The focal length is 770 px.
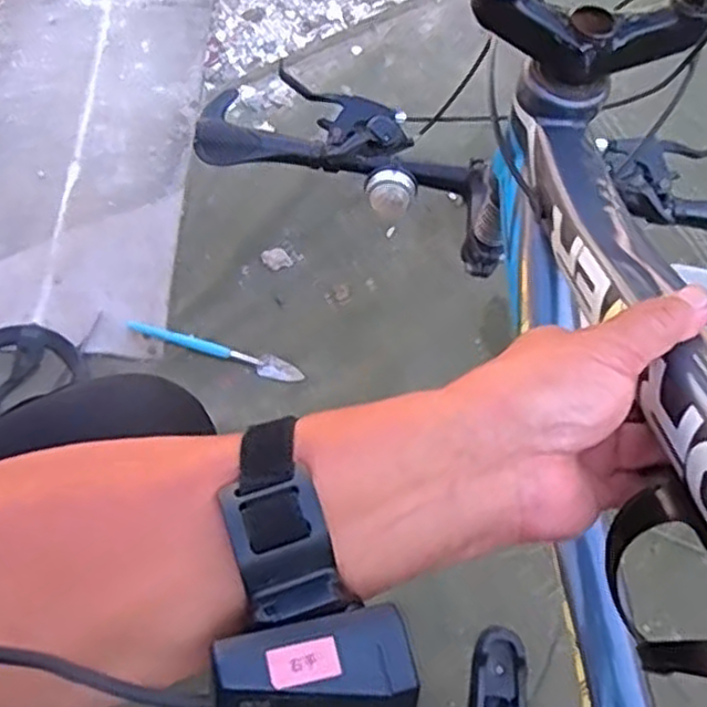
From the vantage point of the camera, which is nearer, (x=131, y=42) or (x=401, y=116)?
(x=401, y=116)

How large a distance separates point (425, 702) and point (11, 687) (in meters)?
0.56

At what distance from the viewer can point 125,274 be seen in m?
0.88

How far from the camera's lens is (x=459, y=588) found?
2.643 feet

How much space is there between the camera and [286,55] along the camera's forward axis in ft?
3.32

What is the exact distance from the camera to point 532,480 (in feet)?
1.05

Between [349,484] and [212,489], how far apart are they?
5.3 cm

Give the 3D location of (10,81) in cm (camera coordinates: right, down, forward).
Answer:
(-46.6, -36.8, 98.2)

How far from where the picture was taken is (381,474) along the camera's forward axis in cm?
31.2

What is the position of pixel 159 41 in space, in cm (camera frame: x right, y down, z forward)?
(-26.7, -43.1, 100.8)

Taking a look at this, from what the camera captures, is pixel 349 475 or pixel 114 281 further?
pixel 114 281

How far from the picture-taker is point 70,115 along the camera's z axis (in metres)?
0.96

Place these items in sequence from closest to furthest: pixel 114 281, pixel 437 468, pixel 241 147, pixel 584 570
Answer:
pixel 437 468
pixel 584 570
pixel 241 147
pixel 114 281

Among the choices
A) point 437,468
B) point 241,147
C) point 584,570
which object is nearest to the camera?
point 437,468

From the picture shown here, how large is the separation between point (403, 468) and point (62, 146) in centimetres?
81.6

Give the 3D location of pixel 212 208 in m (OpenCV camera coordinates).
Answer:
(-0.174, -0.179, 0.928)

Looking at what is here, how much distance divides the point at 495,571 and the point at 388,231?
0.40 m

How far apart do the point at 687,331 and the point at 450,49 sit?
0.76 m

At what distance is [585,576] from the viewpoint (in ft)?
1.48

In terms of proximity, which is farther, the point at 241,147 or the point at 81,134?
the point at 81,134

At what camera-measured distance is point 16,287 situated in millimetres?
882

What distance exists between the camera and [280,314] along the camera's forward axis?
2.934 feet

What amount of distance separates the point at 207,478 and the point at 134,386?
111 mm
